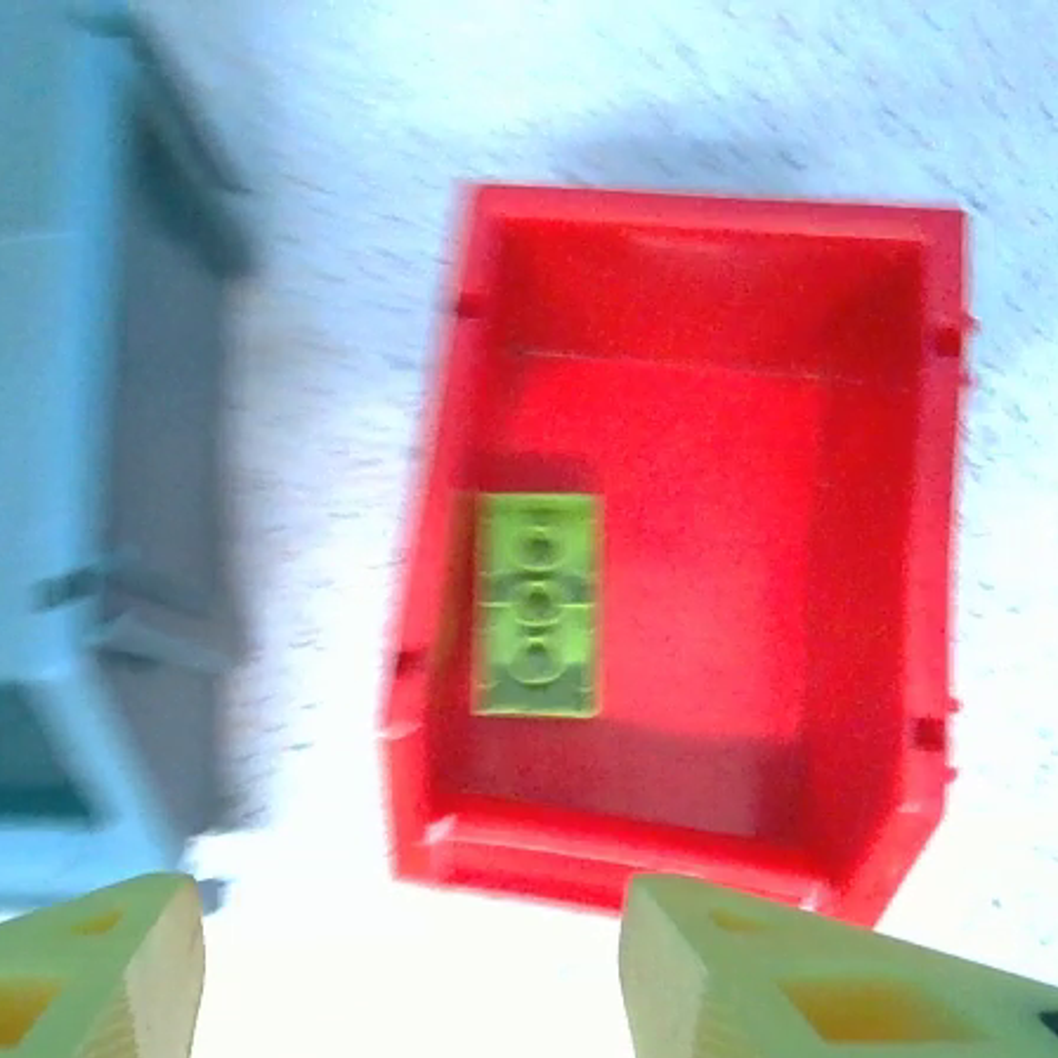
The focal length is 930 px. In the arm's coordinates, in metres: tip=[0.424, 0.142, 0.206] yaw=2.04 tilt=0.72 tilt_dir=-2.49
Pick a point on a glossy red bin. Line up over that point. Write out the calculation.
Glossy red bin: at (735, 371)
Where the gripper would land: (497, 852)
Gap right in the picture: about 0.079 m
Gap up in the picture: about 0.144 m
Picture right, in the arm's axes = (cos(yaw), sin(yaw)) = (cos(2.04), sin(2.04)) = (-0.452, 0.892)
Picture up, in the arm's axes = (-sin(yaw), cos(yaw)) = (-0.892, -0.452)
Move = gap right * picture right + gap up * picture up = 0.079 * (-0.452, 0.892) + 0.144 * (-0.892, -0.452) = (-0.164, 0.005) m
New position = tip + move = (0.424, 0.142) + (-0.164, 0.005) = (0.260, 0.147) m
Distance to move = sqrt((-0.164)^2 + 0.005^2) = 0.164 m
Already lined up (within 0.02 m)? 0.164 >= 0.02, so no
